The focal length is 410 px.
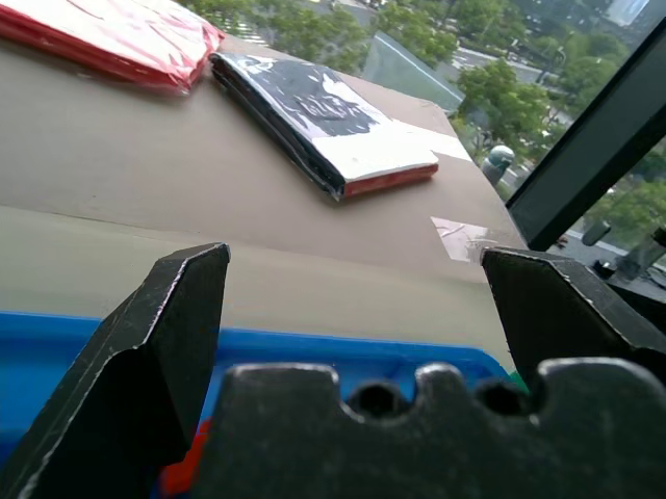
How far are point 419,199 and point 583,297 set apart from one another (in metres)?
0.40

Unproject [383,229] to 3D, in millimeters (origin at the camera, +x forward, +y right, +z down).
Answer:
(382, 52, -19)

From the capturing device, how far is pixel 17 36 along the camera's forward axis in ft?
1.07

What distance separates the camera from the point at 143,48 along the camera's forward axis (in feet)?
1.25

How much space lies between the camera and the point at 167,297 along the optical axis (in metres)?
0.07

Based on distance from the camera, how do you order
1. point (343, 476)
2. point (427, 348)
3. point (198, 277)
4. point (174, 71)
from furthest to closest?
point (174, 71) → point (427, 348) → point (198, 277) → point (343, 476)

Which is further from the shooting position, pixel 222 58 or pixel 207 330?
pixel 222 58

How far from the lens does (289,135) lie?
1.271 feet

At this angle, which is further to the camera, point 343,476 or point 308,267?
point 308,267

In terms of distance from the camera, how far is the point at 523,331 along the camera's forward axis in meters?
0.08

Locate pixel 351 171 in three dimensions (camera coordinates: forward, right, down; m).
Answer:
(0.378, 0.022, -0.072)

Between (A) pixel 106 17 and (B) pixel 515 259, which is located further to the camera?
(A) pixel 106 17

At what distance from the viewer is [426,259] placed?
37.6 cm

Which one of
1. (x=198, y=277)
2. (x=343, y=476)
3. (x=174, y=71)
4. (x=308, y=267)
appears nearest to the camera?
(x=343, y=476)

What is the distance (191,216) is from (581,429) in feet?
0.90

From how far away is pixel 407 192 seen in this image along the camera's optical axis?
1.504ft

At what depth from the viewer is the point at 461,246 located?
0.42 m

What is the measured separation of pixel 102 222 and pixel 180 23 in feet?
1.06

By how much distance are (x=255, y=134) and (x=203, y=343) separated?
0.35 metres

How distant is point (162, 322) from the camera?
0.06 m

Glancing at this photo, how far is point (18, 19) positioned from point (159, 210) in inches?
8.16

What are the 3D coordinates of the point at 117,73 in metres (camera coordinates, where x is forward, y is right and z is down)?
(0.356, -0.184, -0.154)

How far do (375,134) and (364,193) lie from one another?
8.8 cm
